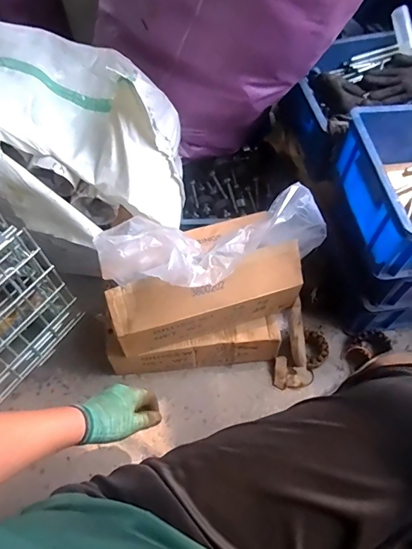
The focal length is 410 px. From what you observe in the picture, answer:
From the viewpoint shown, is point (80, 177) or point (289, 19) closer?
point (289, 19)

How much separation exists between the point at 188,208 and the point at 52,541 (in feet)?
2.875

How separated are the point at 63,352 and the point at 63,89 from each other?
55.6cm

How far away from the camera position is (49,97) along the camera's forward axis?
2.499 feet

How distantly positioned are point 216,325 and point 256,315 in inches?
3.45

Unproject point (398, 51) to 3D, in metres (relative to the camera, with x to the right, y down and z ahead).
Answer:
(0.441, -0.511, 0.967)

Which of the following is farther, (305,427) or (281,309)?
(281,309)

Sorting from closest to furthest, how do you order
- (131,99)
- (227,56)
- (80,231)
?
1. (131,99)
2. (227,56)
3. (80,231)

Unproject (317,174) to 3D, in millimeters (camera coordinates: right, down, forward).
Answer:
(250, -224, 940)

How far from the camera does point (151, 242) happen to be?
0.686 metres

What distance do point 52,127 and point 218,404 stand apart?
649 millimetres

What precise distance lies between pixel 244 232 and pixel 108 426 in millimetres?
374

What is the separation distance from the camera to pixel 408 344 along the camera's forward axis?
98.5 cm

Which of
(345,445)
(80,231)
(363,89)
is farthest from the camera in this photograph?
(363,89)

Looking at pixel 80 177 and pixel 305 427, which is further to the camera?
pixel 80 177

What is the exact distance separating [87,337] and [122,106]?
521mm

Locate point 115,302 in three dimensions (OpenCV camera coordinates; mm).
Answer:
(-159, 51, 719)

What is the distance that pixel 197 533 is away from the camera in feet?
1.316

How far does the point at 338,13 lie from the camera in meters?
0.693

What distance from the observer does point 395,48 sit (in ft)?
3.181

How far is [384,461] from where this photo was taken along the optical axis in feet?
1.244

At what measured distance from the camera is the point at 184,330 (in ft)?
2.664

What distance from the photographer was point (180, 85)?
85.0 centimetres
